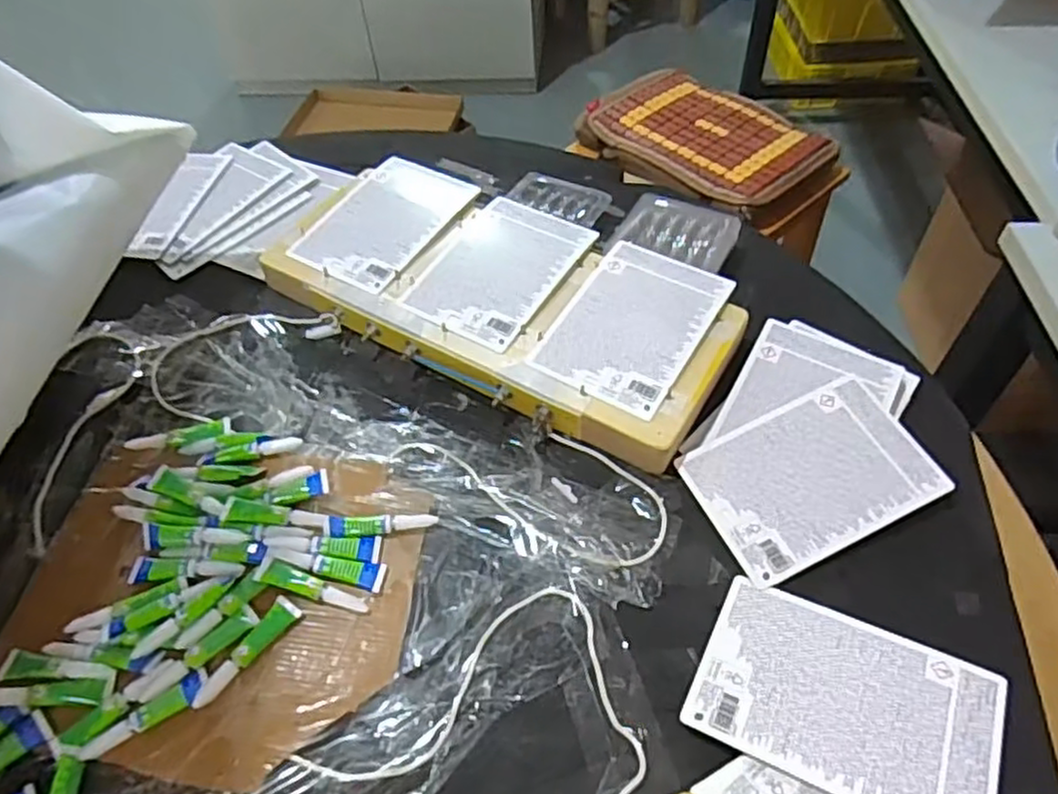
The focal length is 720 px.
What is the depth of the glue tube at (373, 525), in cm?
53.5
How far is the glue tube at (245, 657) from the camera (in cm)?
47.5
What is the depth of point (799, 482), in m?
0.542
